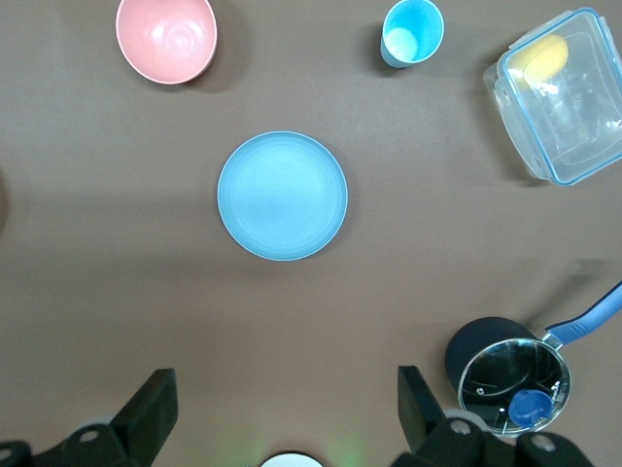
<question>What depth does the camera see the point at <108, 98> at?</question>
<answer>57.5 cm</answer>
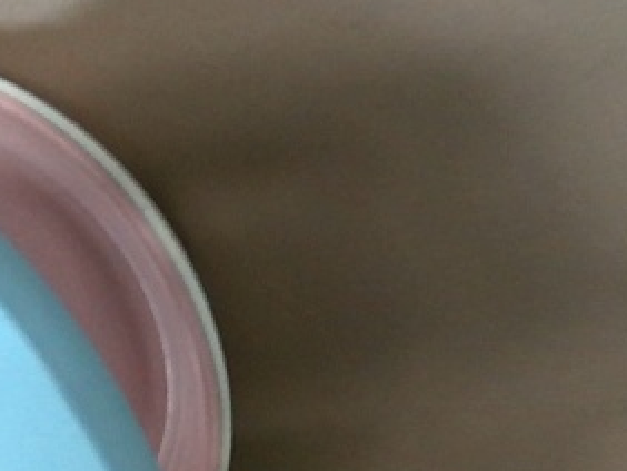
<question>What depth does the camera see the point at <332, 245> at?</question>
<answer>24.2 cm</answer>
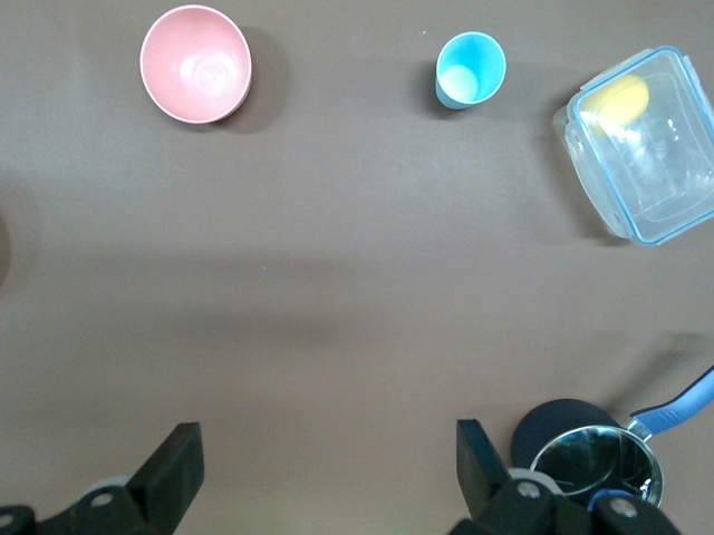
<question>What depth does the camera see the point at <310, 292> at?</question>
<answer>60.7 cm</answer>
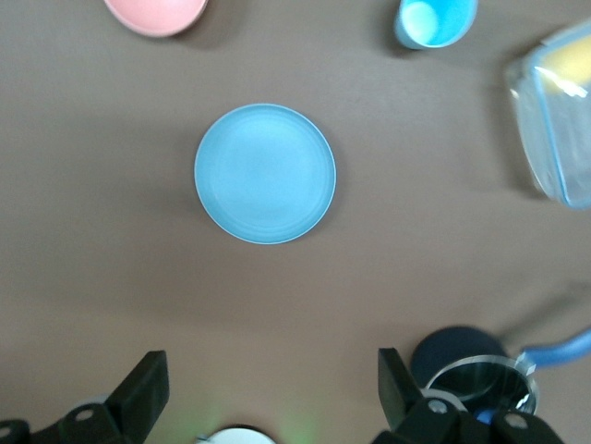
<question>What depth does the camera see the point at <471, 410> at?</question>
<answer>59.0 cm</answer>
